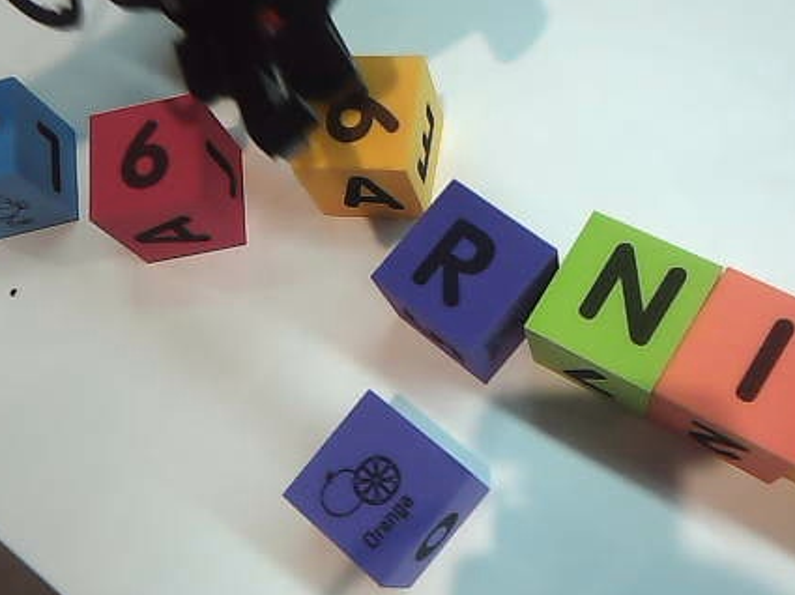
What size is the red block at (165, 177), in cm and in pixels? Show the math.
Actual size ≈ 7.3 cm
Edge pixels: (161, 101), (170, 258)
Size in pixels = √((170 - 161)² + (258 - 101)²) = 157 px
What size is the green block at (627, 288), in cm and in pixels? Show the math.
Actual size ≈ 6.3 cm
Edge pixels: (578, 380), (656, 237)
Size in pixels = √((656 - 578)² + (380 - 237)²) = 163 px
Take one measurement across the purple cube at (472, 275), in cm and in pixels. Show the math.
Actual size ≈ 5.4 cm
Edge pixels: (426, 334), (515, 223)
Size in pixels = √((515 - 426)² + (334 - 223)²) = 142 px
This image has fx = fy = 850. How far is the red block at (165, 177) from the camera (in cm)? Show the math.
Distance from the camera = focal length · actual size / size in pixels = 850 · 7.3 / 157 = 39.5 cm
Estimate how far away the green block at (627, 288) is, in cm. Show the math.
Distance from the camera = focal length · actual size / size in pixels = 850 · 6.3 / 163 = 32.9 cm
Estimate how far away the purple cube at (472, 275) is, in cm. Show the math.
Distance from the camera = focal length · actual size / size in pixels = 850 · 5.4 / 142 = 32.3 cm
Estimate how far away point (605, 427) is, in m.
0.350
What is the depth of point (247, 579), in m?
0.372
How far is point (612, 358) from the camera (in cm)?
30.4
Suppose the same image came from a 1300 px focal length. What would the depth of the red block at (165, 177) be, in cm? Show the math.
Distance from the camera = focal length · actual size / size in pixels = 1300 · 7.3 / 157 = 60.4 cm
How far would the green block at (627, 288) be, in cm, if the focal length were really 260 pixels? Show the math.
Distance from the camera = focal length · actual size / size in pixels = 260 · 6.3 / 163 = 10.0 cm
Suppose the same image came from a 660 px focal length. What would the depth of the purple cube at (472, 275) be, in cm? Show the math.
Distance from the camera = focal length · actual size / size in pixels = 660 · 5.4 / 142 = 25.1 cm
